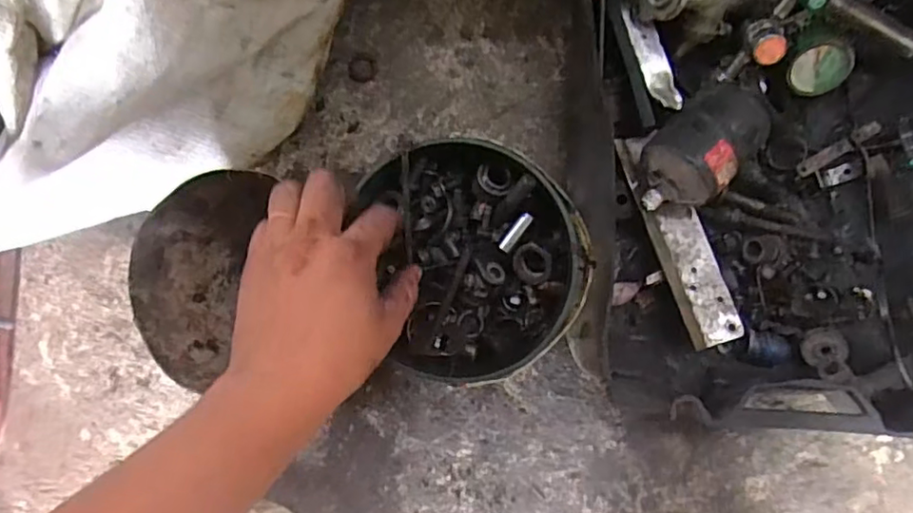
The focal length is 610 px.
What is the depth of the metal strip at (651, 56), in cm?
57.3
